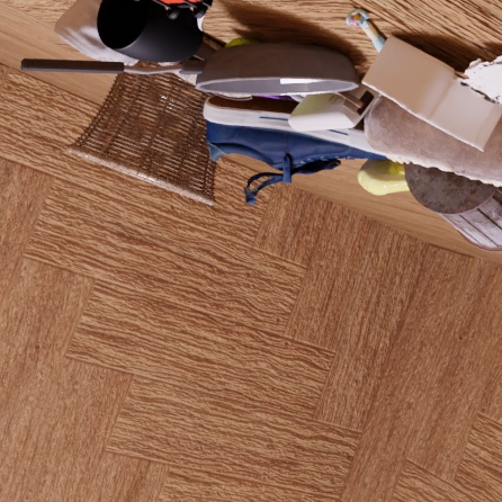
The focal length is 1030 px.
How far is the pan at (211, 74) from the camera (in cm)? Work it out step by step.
Edge pixels: (21, 69), (356, 69)
Real span across the view ≈ 35.3 cm
Span in the image = 356 - 21 = 335 px
Depth = focal length · real span / span in the image = 1030 · 35.3 / 335 = 108.5 cm
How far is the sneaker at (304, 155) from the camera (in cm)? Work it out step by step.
Edge pixels: (209, 156), (383, 157)
Real span across the view ≈ 23.7 cm
Span in the image = √((383 - 209)² + (157 - 156)²) = 174 px
Depth = focal length · real span / span in the image = 1030 · 23.7 / 174 = 140.3 cm
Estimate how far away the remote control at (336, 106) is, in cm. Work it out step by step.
Edge pixels: (289, 118), (368, 105)
Real span across the view ≈ 9.7 cm
Span in the image = √((368 - 289)² + (118 - 105)²) = 80 px
Depth = focal length · real span / span in the image = 1030 · 9.7 / 80 = 124.9 cm
